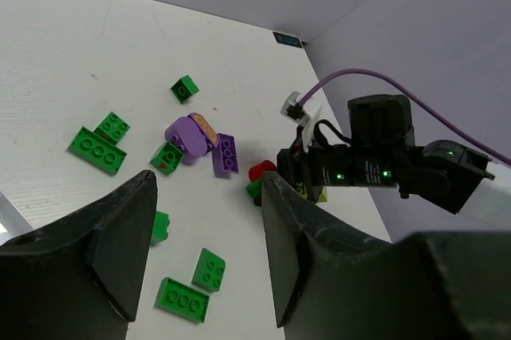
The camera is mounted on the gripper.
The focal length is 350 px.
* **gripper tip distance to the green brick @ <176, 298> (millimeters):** 310
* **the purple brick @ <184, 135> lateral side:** left
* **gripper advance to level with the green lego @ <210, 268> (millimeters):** 69
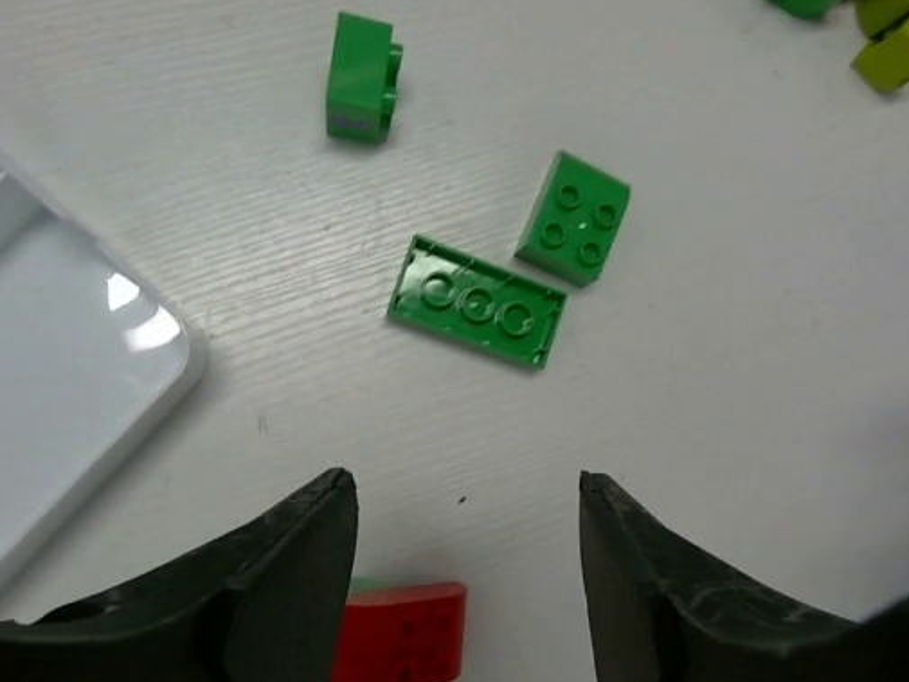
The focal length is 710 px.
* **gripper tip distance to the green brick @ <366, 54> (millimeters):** 171
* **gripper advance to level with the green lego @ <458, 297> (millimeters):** 124
